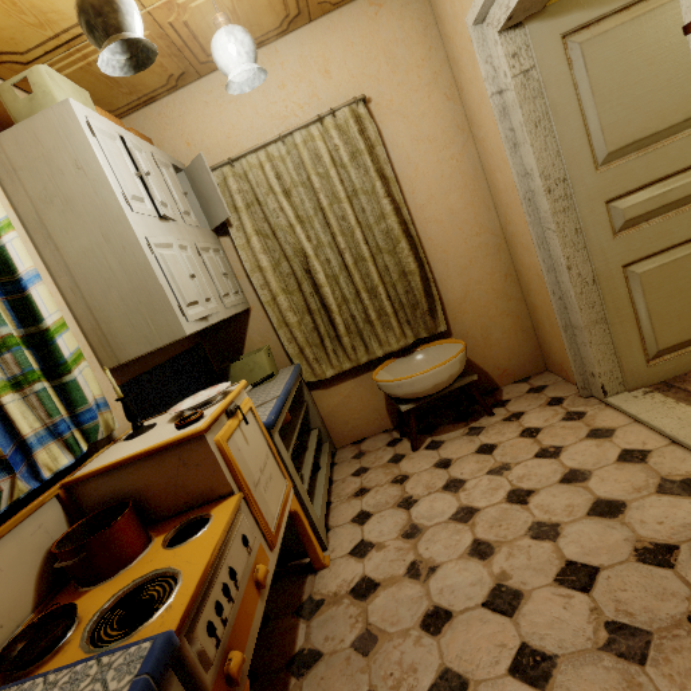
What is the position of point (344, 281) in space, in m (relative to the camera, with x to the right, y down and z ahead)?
(-0.01, -0.48, 3.27)

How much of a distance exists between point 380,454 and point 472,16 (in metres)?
2.68

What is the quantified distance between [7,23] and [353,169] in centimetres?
192

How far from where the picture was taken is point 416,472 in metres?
2.70

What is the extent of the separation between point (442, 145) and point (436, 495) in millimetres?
2389

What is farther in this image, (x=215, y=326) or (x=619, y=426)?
(x=215, y=326)

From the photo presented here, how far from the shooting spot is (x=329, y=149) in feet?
9.99

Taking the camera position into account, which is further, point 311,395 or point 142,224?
point 311,395

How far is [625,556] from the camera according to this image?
61.7 inches

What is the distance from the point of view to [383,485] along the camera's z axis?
2722 mm

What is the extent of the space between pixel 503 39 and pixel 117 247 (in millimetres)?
2168

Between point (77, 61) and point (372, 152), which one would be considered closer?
point (77, 61)

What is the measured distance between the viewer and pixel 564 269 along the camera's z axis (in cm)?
250

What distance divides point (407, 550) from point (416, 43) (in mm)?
3193

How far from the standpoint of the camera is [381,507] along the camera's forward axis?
2482 mm

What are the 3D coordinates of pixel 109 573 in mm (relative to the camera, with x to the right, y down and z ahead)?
(-742, 718, 1299)

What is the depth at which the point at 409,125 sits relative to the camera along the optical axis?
312 centimetres

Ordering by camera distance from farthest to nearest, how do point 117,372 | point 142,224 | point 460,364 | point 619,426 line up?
point 460,364, point 619,426, point 117,372, point 142,224

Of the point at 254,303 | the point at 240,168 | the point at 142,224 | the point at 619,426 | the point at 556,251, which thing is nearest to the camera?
the point at 142,224

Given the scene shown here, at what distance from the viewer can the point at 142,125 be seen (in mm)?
3137

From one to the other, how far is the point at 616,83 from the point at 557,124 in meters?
0.33

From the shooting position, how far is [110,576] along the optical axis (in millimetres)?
1301

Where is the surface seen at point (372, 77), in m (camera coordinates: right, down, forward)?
(0.18, -1.84, 3.06)
